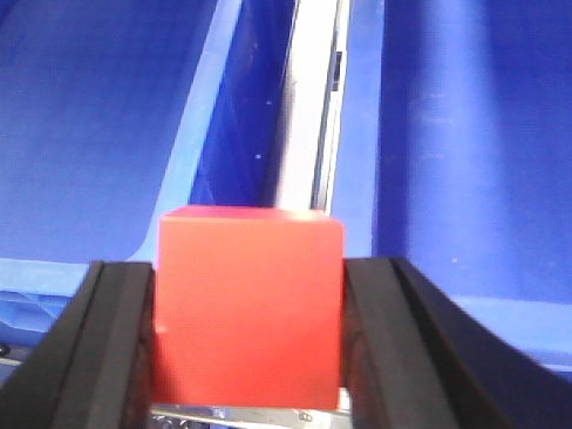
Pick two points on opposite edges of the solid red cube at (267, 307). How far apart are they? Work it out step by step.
Actual size ≈ 3.2 cm
Edge pixels: (153, 304), (341, 310)
Size in pixels = √((341 − 153)² + (310 − 304)²) = 188 px
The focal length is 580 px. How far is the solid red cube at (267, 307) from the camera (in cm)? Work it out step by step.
Depth = focal length × actual size ÷ size in pixels = 580 × 3.2 ÷ 188 = 9.9 cm
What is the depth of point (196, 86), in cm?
31.1
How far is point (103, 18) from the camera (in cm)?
60.8
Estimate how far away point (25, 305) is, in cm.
29.7
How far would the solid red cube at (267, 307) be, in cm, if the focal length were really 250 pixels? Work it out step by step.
Depth = focal length × actual size ÷ size in pixels = 250 × 3.2 ÷ 188 = 4.3 cm
